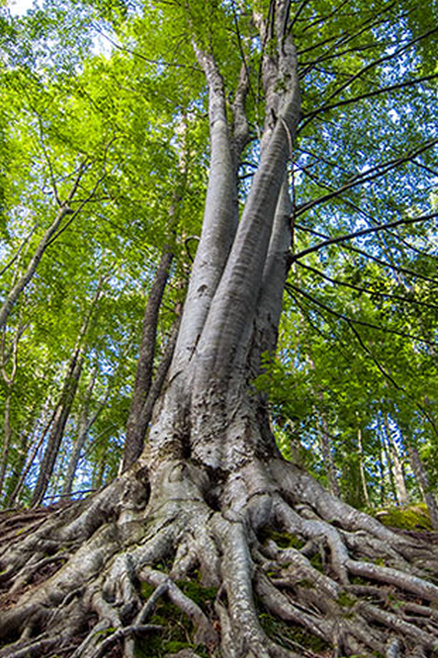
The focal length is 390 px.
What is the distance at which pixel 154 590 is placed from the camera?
235 cm

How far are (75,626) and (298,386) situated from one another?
2131mm

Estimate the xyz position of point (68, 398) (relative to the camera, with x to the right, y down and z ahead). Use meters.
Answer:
(-3.78, 1.73, 9.68)

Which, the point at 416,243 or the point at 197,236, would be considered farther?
the point at 416,243

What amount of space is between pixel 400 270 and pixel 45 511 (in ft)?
14.4

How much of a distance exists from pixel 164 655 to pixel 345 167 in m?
7.25

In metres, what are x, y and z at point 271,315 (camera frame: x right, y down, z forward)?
(0.57, -0.15, 4.17)

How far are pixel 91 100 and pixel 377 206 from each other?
6.01 metres

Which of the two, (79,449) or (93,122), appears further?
(79,449)

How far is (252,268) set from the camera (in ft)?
12.9

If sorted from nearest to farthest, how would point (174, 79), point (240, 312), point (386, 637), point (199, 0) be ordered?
point (386, 637)
point (240, 312)
point (199, 0)
point (174, 79)

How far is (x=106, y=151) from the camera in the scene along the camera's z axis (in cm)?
850

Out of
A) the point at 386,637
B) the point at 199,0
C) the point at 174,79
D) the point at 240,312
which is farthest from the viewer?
the point at 174,79

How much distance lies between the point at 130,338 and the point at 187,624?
12126 mm

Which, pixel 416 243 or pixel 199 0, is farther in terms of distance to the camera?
pixel 416 243

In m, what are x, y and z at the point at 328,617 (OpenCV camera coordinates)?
(0.59, 1.56, 2.15)

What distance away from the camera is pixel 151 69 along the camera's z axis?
27.1 ft

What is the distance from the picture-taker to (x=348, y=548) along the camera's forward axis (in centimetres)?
267

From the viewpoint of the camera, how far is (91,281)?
487 inches

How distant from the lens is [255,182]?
4.34 metres

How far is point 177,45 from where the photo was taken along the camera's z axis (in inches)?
281

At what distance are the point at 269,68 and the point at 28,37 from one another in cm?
439

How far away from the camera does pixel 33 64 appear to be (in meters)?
6.77
